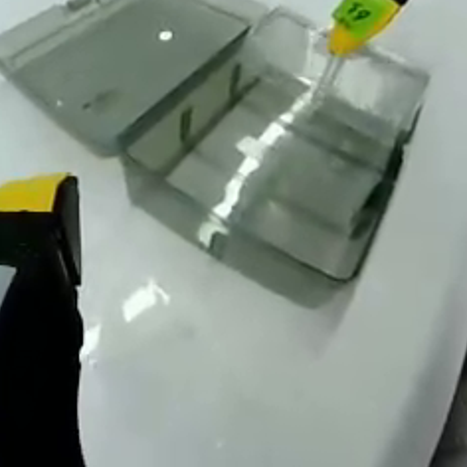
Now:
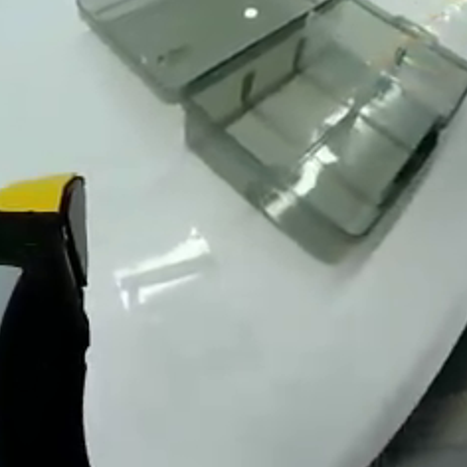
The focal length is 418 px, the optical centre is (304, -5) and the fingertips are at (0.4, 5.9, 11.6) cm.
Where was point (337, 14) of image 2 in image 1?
[270, 33]
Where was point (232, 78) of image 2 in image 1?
[169, 118]
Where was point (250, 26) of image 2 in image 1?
[175, 54]
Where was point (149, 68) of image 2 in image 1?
[75, 119]
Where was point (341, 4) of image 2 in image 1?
[273, 22]
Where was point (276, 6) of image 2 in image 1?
[203, 32]
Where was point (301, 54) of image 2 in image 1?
[238, 81]
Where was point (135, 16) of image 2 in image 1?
[51, 58]
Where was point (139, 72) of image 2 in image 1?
[66, 126]
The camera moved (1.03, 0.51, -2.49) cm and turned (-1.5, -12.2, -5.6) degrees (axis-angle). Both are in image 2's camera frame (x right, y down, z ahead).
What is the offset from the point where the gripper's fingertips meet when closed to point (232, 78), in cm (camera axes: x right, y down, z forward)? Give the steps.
Same point in image 1: (169, 118)
Lens distortion: too large to triangulate
Depth: about 23.4 cm
Right of the camera: about -4.1 cm
Down from the camera: about 4.8 cm
From the fingertips = (right, down, depth) - fingertips = (-4.1, 4.8, 23.4) - (0.4, 5.9, 11.6) = (-4.5, -1.1, 11.8) cm
Is that point where the fingertips would close? no
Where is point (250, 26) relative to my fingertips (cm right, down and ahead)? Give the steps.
Same point in image 1: (175, 54)
Lens distortion: too large to triangulate
Depth: about 28.4 cm
Right of the camera = (x - centre x) * depth / focal length = (250 - 304) * 28.4 / 418 = -3.7 cm
Down from the camera = (y - centre y) * depth / focal length = (26 - (-5)) * 28.4 / 418 = 2.1 cm
From the fingertips = (right, down, depth) - fingertips = (-3.7, 2.1, 28.4) - (0.4, 5.9, 11.6) = (-4.1, -3.8, 16.8) cm
Is that point where the fingertips would close? no
